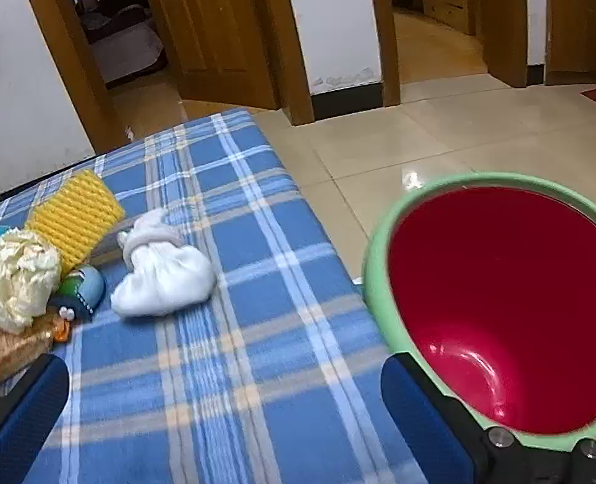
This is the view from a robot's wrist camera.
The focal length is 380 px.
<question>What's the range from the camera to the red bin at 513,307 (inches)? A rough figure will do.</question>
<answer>15 inches</answer>
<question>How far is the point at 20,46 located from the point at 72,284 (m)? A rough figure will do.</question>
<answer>1.50 metres</answer>
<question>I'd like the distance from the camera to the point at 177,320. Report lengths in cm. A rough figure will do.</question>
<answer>22 centimetres</answer>
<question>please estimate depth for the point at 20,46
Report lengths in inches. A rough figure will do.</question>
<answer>42 inches</answer>
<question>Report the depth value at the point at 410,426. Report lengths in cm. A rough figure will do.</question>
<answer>9 centimetres</answer>
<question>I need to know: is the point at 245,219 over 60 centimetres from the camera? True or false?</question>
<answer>false</answer>
